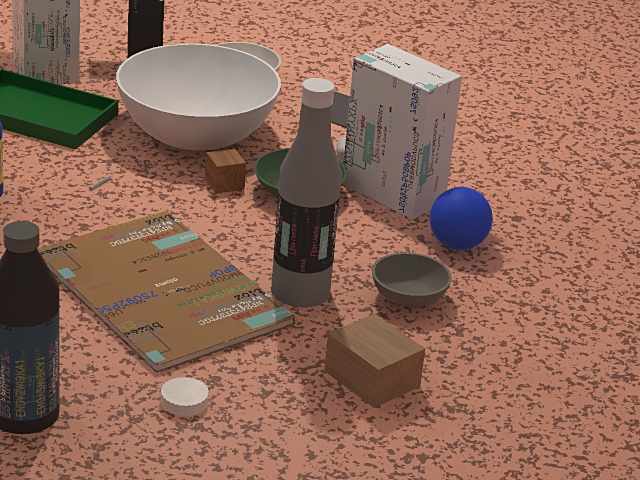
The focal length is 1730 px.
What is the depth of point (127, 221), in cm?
183.1
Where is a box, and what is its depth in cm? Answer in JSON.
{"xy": [400, 129], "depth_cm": 184.6}
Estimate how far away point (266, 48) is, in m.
2.14
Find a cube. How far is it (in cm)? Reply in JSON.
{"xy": [225, 170], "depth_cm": 188.5}
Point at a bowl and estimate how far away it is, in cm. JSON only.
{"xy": [411, 279], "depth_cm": 176.5}
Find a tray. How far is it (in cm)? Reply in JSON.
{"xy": [52, 110], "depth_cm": 202.7}
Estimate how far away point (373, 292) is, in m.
1.75
